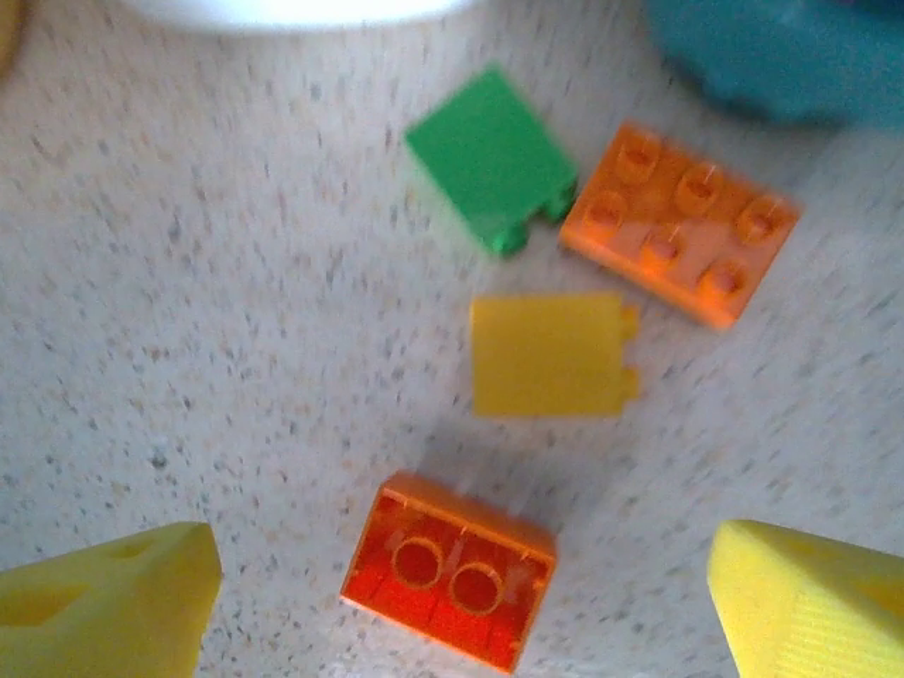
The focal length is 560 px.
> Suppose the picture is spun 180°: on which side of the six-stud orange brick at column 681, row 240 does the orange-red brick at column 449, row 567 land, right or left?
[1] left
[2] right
[2] right
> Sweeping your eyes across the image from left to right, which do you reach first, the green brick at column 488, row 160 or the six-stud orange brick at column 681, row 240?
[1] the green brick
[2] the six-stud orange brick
[1] the green brick
